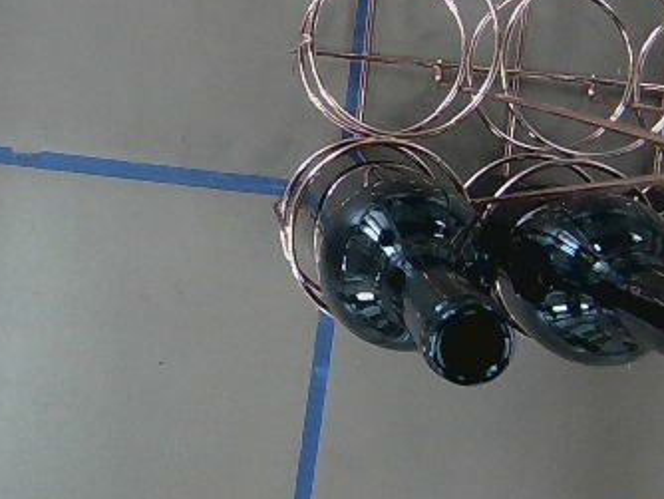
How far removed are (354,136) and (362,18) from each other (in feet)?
0.22

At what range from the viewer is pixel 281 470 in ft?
1.81

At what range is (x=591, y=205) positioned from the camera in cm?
39.8

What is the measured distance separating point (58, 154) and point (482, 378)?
12.38 inches

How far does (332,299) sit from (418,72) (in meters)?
0.20

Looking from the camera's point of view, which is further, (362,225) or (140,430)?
(140,430)

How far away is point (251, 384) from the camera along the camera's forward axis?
543 millimetres

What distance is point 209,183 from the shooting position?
0.53 meters

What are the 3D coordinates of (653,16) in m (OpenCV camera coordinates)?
(0.184, -0.134, 0.540)

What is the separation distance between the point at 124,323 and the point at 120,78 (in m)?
0.14

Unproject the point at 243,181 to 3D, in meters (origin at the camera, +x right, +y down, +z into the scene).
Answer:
(-0.051, -0.039, 0.527)

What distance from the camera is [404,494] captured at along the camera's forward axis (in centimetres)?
56.3

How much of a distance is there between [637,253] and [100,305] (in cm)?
29.6

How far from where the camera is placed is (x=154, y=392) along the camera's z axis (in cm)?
53.7

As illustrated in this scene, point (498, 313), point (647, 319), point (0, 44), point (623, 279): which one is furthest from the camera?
point (0, 44)

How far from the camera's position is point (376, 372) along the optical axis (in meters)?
0.55

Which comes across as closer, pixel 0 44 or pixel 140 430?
pixel 0 44

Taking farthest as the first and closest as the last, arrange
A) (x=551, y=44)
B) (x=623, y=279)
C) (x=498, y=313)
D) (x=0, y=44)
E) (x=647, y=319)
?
(x=551, y=44) > (x=0, y=44) > (x=623, y=279) > (x=647, y=319) > (x=498, y=313)

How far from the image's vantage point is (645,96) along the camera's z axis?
0.55m

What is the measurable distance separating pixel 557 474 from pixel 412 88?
246 mm

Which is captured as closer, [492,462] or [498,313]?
[498,313]

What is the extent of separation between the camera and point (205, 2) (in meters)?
0.51

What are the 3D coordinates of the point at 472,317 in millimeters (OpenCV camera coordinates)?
(42, 20, 286)
